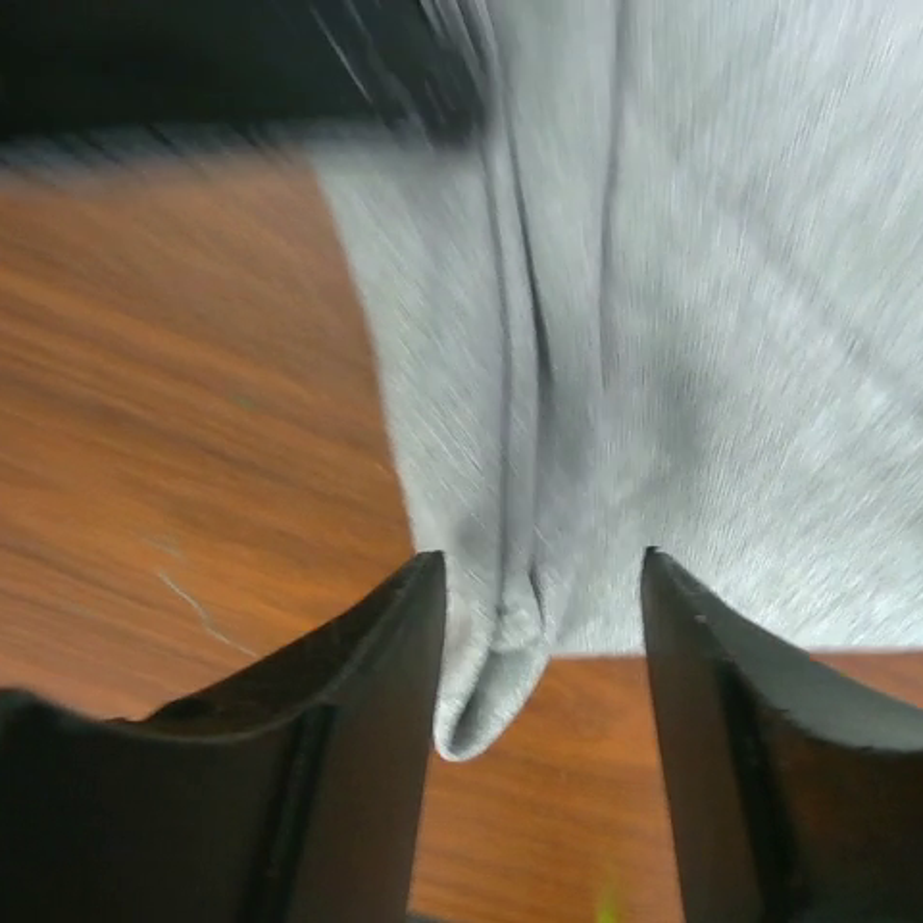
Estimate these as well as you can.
If the hand keeps moving straight where it points, how far until the fingertips are level with the cloth at x=770, y=299? A rough figure will do.
Approx. 5 cm.

If the jaws kept going straight ahead, would they pass within 3 cm of the cloth at x=770, y=299?
No.

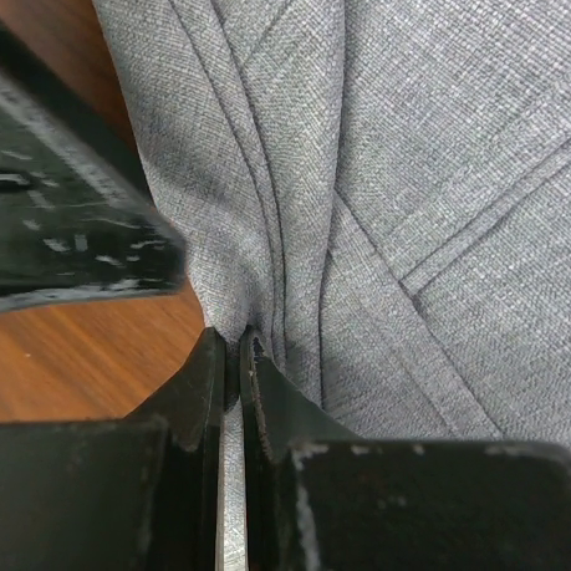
If the jaws kept going straight ahead, would they pass within 4 cm of the cloth at x=385, y=154?
No.

